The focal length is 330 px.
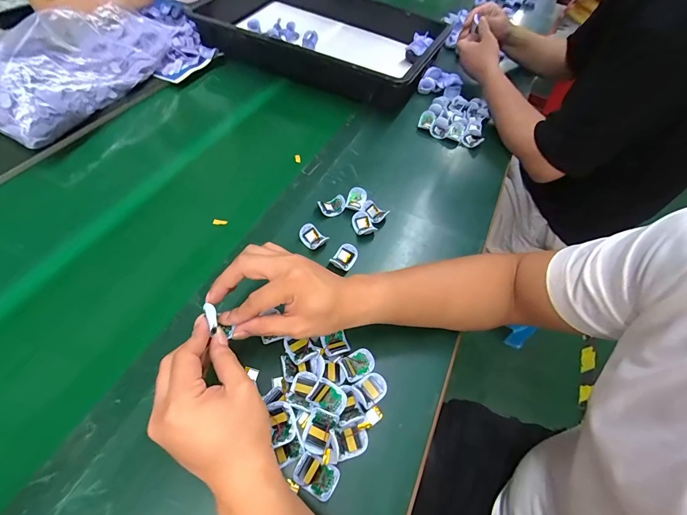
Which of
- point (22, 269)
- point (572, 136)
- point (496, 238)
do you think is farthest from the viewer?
point (496, 238)

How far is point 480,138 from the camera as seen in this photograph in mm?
672

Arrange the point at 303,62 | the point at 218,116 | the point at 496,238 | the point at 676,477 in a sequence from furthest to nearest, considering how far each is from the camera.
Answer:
the point at 218,116, the point at 496,238, the point at 303,62, the point at 676,477

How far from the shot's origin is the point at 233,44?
793 millimetres

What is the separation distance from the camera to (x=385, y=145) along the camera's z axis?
0.658 metres

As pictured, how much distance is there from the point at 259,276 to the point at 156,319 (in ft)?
1.268

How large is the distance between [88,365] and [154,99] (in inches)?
22.76

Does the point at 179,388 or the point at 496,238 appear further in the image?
the point at 496,238

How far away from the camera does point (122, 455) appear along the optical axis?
32.8 centimetres

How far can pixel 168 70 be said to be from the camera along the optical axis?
743 millimetres

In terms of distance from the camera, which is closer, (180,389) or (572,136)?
(180,389)

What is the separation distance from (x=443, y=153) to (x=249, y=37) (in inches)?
20.00

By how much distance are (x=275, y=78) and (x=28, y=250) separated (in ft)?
2.093

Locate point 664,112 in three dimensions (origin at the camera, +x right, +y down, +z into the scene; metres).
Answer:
(0.547, -0.246, 0.563)

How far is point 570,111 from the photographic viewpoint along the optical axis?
604 millimetres

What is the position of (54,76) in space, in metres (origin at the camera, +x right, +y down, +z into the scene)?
(-0.502, -0.315, 0.576)

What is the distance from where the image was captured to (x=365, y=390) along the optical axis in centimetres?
38.3

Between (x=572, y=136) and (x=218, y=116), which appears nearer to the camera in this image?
(x=572, y=136)

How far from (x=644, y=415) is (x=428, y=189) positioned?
0.460 meters

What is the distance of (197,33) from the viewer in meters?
0.798

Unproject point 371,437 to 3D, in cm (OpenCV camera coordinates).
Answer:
(3.2, 20.3, 37.3)

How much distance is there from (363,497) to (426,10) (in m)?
1.941

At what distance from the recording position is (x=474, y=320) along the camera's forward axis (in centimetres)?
41.2
